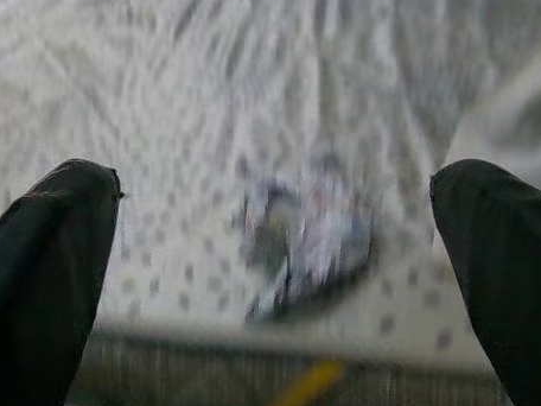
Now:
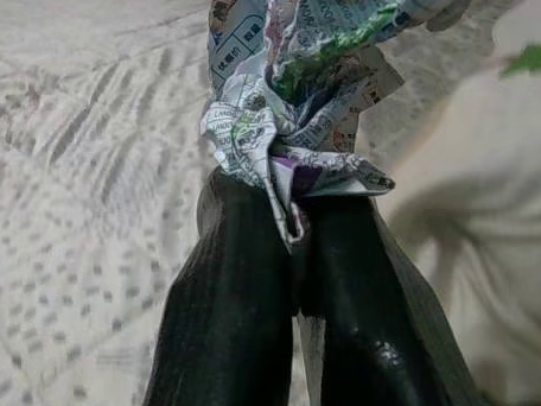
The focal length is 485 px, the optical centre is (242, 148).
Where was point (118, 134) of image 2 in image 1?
[234, 17]
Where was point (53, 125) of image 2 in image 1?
[171, 5]
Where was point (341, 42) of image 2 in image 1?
moved
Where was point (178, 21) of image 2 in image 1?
out of view
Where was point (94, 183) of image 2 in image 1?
[217, 60]
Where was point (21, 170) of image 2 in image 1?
[148, 44]
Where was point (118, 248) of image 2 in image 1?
[247, 118]
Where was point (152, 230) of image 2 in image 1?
[276, 105]
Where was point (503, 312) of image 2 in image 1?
out of view
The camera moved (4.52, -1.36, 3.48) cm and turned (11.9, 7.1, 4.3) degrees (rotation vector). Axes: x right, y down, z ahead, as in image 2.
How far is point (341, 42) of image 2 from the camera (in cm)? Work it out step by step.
Match in image 1: it moved, so can't triangulate
Depth by eye ≈ 7.7 cm
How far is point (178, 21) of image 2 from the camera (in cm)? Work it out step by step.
Match in image 1: out of view, so can't triangulate
Depth by eye ≈ 78.8 cm
